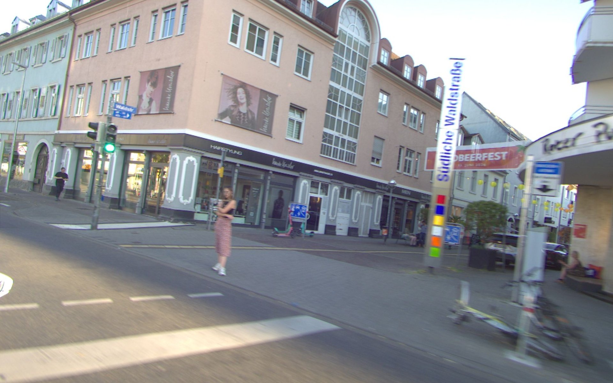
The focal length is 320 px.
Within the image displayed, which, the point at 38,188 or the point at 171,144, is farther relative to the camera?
the point at 38,188

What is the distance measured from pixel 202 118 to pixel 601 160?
549 inches

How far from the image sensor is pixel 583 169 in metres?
9.31

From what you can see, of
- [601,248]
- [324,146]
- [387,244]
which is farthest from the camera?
[324,146]

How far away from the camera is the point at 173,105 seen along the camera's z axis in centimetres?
1418

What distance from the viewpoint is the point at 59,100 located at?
20.3 m

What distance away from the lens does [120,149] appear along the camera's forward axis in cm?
1620

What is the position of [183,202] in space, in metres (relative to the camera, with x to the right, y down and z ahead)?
(-5.43, 0.11, 13.68)

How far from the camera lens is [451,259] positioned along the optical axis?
14763mm

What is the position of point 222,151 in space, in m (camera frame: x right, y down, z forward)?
(-3.98, -2.18, 14.60)

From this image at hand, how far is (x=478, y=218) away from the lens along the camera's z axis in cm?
1263

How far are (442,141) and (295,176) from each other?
949 centimetres

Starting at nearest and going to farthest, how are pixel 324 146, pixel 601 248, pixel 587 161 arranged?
pixel 587 161 < pixel 601 248 < pixel 324 146

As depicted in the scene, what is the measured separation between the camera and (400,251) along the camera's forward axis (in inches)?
612

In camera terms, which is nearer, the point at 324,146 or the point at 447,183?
the point at 447,183

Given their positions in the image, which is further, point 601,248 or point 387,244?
point 387,244

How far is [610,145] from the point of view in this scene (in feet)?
23.5

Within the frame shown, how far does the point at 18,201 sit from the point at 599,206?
24386 mm

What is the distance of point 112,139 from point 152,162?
29.4 ft

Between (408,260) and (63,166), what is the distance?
20.7 meters

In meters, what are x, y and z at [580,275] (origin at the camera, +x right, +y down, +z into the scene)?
(9.43, 2.52, 10.90)

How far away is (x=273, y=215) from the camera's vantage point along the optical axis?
1702cm

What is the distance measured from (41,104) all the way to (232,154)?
16.4 meters
